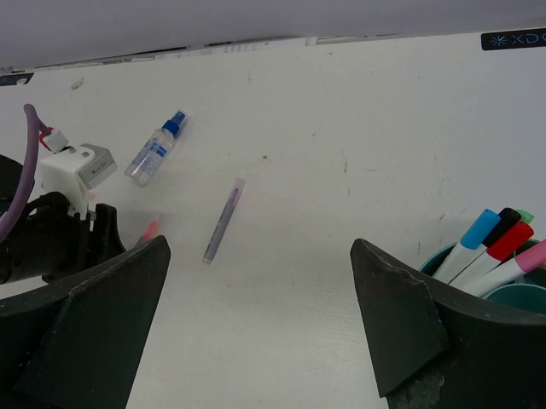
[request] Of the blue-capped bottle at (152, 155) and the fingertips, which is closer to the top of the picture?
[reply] The blue-capped bottle at (152, 155).
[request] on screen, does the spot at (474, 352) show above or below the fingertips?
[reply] Below.
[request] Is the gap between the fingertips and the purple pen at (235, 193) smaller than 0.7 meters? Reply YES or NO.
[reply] YES.
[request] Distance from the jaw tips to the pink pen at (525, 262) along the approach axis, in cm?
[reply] Approximately 3.3 centimeters.
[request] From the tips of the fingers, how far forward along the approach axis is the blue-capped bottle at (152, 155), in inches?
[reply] Approximately 11.6 inches.
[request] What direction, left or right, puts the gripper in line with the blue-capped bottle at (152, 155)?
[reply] Left.
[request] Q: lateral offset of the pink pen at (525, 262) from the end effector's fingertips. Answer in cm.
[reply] 17.6 centimeters right.
